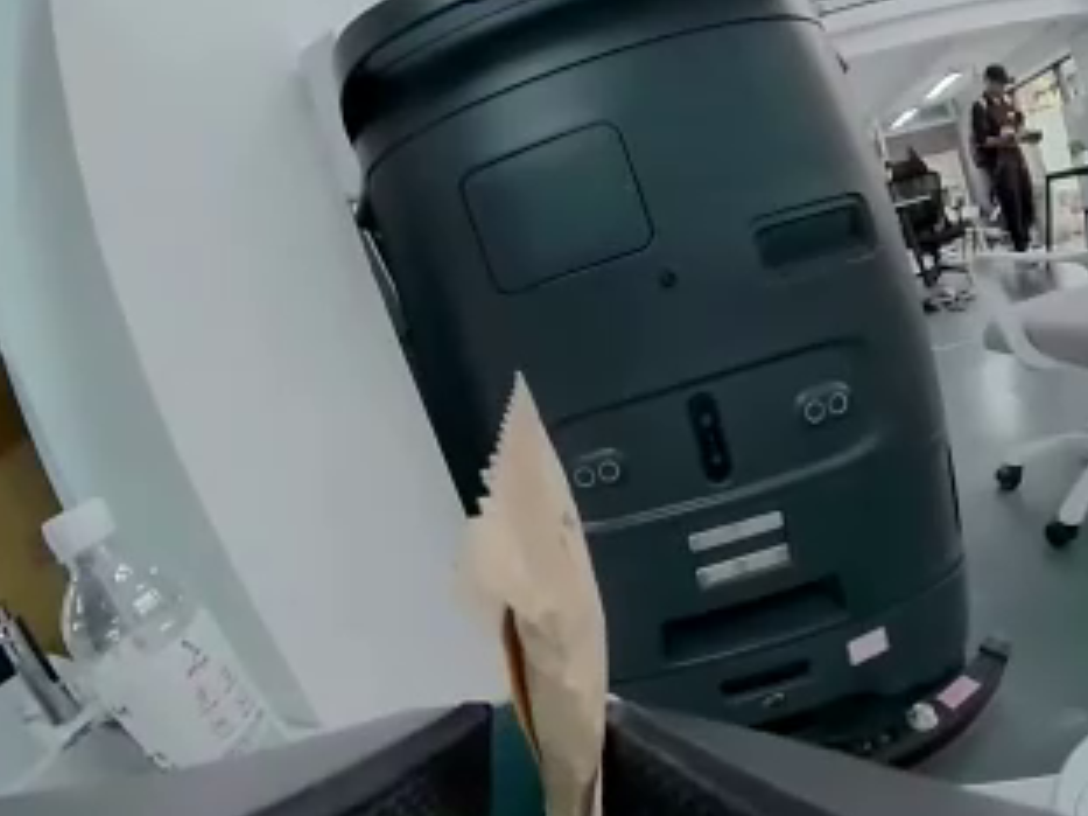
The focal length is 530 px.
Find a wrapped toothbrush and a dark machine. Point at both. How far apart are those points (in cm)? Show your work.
Wrapped toothbrush: at (540, 593), depth ≈ 9.8 cm
Dark machine: at (680, 348), depth ≈ 46.3 cm
Gap across the image ≈ 17.5 cm
Depth gap = 46.3 - 9.8 = 36.5 cm
Distance = √(gap across the image² + depth gap²) = √(17.5² + 36.5²) = 40.5 cm
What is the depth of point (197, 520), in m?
0.280
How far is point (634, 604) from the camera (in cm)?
54.2
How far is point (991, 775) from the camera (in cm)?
48.4
